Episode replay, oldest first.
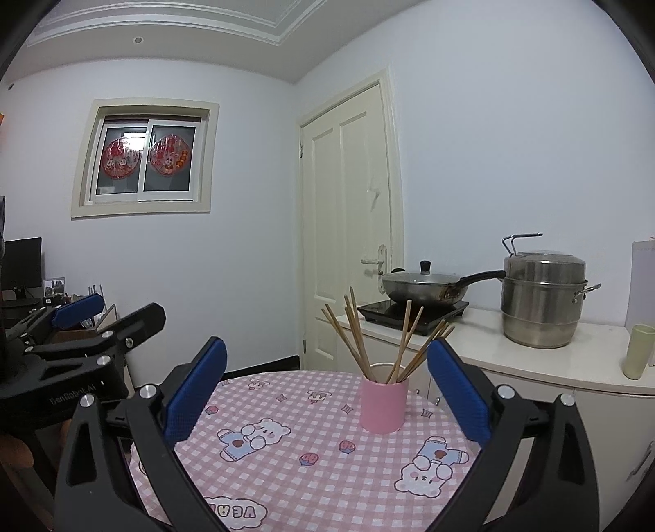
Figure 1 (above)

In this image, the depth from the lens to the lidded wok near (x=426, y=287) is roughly 71.2 cm.
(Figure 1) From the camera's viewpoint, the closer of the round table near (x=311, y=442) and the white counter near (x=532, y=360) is the round table.
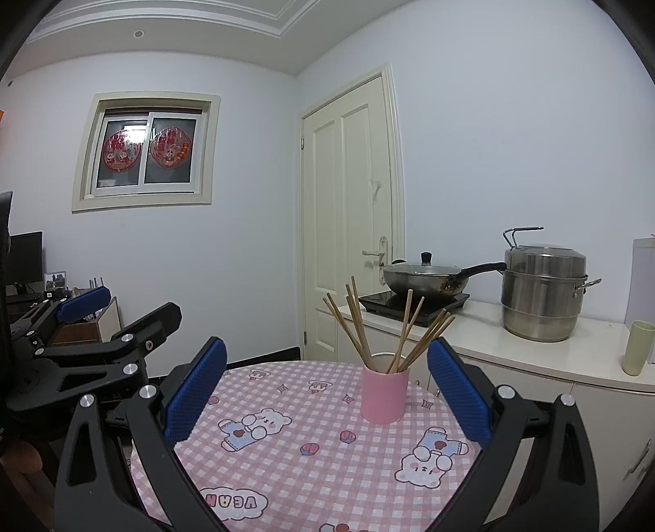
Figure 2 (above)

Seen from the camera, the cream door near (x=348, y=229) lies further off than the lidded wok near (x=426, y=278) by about 78.4 cm.
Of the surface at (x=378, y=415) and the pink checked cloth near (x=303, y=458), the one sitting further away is the surface at (x=378, y=415).
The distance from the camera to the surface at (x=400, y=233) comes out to 119.5 cm.
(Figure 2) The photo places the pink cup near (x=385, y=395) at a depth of 36.1 cm.
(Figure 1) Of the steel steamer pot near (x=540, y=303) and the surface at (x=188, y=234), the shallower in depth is the steel steamer pot near (x=540, y=303).
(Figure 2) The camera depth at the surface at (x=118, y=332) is 9.3 cm.
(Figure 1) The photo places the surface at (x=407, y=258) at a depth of 118.0 cm.
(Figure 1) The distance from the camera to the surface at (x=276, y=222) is 186.5 cm.
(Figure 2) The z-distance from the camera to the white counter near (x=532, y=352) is 41.4 cm.
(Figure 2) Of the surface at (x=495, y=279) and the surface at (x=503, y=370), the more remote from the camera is the surface at (x=495, y=279).
